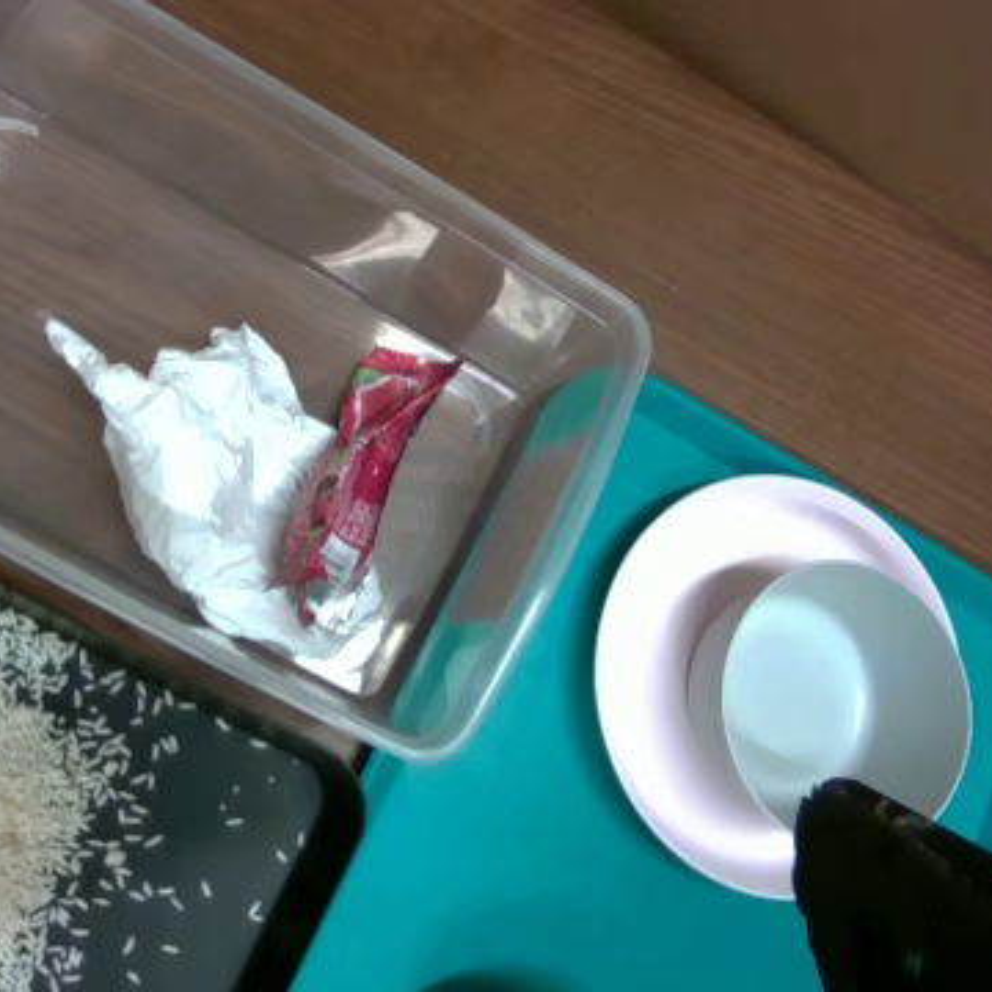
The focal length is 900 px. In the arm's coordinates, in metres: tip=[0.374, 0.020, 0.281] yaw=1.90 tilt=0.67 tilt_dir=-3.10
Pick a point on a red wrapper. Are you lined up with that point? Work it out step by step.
Red wrapper: at (400, 381)
Going straight down, the gripper lands at: (219, 704)
Gap right in the picture ~ 0.071 m
Gap up in the picture ~ 0.139 m
Picture right, in the arm's axes = (cos(yaw), sin(yaw)) = (cos(1.90), sin(1.90)) = (-0.323, 0.946)
Picture up, in the arm's axes = (-sin(yaw), cos(yaw)) = (-0.946, -0.323)
Move = gap right * picture right + gap up * picture up = 0.071 * (-0.323, 0.946) + 0.139 * (-0.946, -0.323) = (-0.154, 0.022) m
Goal = tip + move = (0.374, 0.020) + (-0.154, 0.022) = (0.220, 0.042) m
Distance to move = sqrt((-0.154)**2 + 0.022**2) = 0.156 m
Lined up (within 0.02 m)? 0.156 >= 0.02, so no
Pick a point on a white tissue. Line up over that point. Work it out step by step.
White tissue: at (216, 442)
Going straight down, the gripper lands at: (219, 704)
Gap right in the picture ~ -0.008 m
Gap up in the picture ~ 0.100 m
Picture right, in the arm's axes = (cos(yaw), sin(yaw)) = (cos(1.90), sin(1.90)) = (-0.323, 0.946)
Picture up, in the arm's axes = (-sin(yaw), cos(yaw)) = (-0.946, -0.323)
Move = gap right * picture right + gap up * picture up = -0.008 * (-0.323, 0.946) + 0.100 * (-0.946, -0.323) = (-0.092, -0.040) m
Goal = tip + move = (0.374, 0.020) + (-0.092, -0.040) = (0.282, -0.020) m
Distance to move = sqrt((-0.092)**2 + (-0.040)**2) = 0.100 m
Already lined up (within 0.02 m)? 0.100 >= 0.02, so no
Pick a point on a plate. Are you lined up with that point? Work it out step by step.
Plate: at (761, 524)
Going straight down, the gripper lands at: (219, 704)
Gap right in the picture ~ 0.247 m
Gap up in the picture ~ 0.084 m
Picture right, in the arm's axes = (cos(yaw), sin(yaw)) = (cos(1.90), sin(1.90)) = (-0.323, 0.946)
Picture up, in the arm's axes = (-sin(yaw), cos(yaw)) = (-0.946, -0.323)
Move = gap right * picture right + gap up * picture up = 0.247 * (-0.323, 0.946) + 0.084 * (-0.946, -0.323) = (-0.159, 0.207) m
Goal = tip + move = (0.374, 0.020) + (-0.159, 0.207) = (0.215, 0.227) m
Distance to move = sqrt((-0.159)**2 + 0.207**2) = 0.261 m
Lined up (within 0.02 m)? 0.261 >= 0.02, so no
